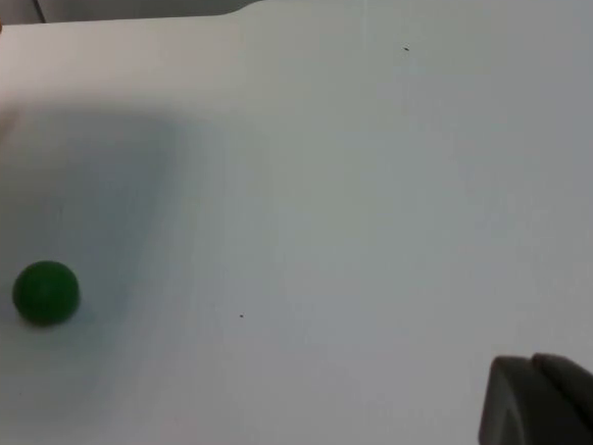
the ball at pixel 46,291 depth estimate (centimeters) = 44
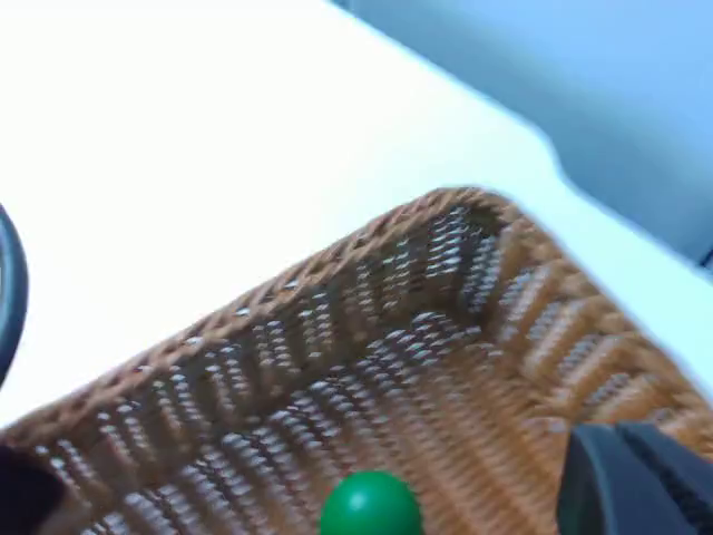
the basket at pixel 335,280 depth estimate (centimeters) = 34
